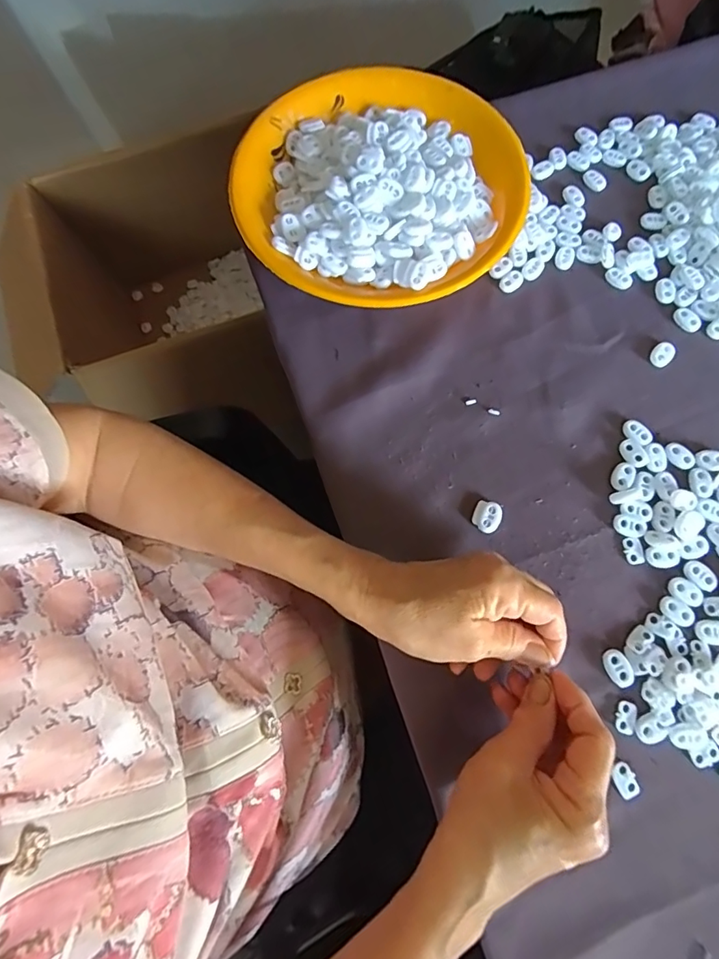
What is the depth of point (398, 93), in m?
0.393
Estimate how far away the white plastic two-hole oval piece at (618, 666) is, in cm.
32.1
